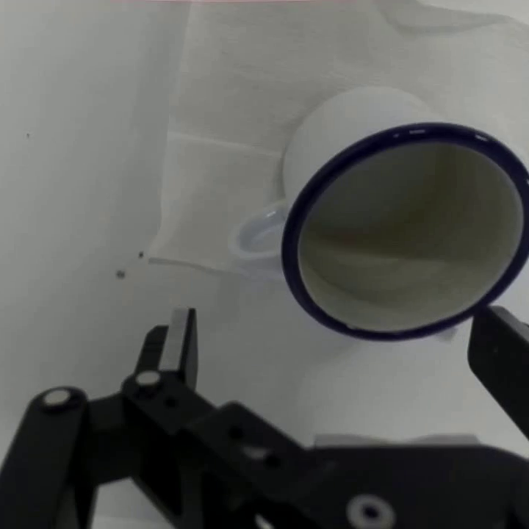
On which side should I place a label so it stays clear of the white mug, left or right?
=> Left
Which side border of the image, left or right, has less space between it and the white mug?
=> Right
